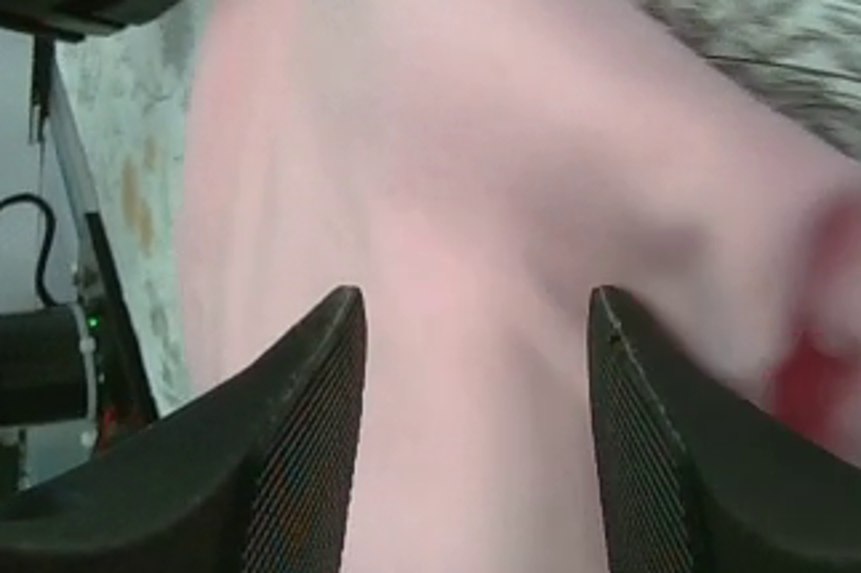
**I need to know whether the pink cloth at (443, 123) is less than 4cm from the hand's fingertips.**
No.

